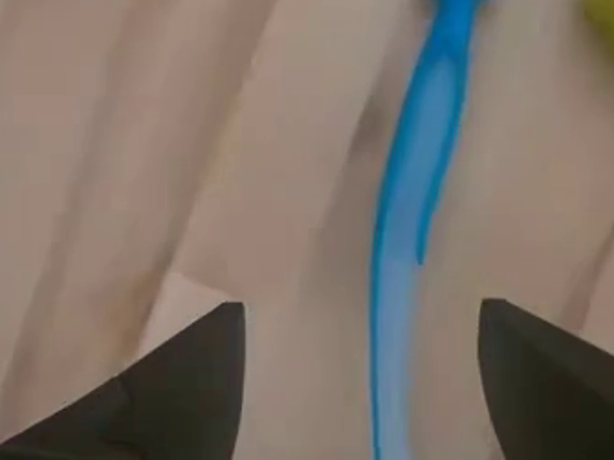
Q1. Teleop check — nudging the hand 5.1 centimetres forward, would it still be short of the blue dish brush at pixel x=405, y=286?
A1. yes

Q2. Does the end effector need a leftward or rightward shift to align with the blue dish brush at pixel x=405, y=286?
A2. right

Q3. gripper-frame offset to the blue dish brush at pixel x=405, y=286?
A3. right by 1.9 centimetres, then down by 2.8 centimetres, then forward by 7.2 centimetres

